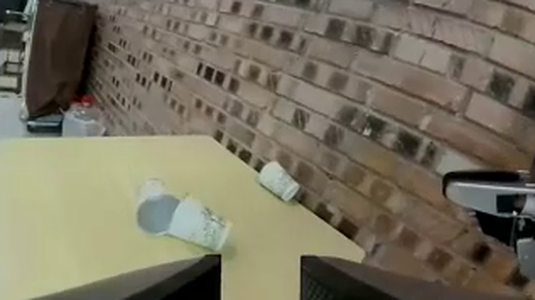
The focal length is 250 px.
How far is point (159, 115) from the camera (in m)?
1.084
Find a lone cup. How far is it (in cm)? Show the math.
Position in the image: (281, 181)
Edge pixels: (262, 167), (295, 199)
Size in pixels = sqrt((295 - 262)**2 + (199 - 167)**2) = 46 px
True size ~ 11.4 cm
Depth = focal length * true size / size in pixels = 250 * 11.4 / 46 = 62.0 cm
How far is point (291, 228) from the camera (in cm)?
52.9
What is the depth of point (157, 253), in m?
0.349
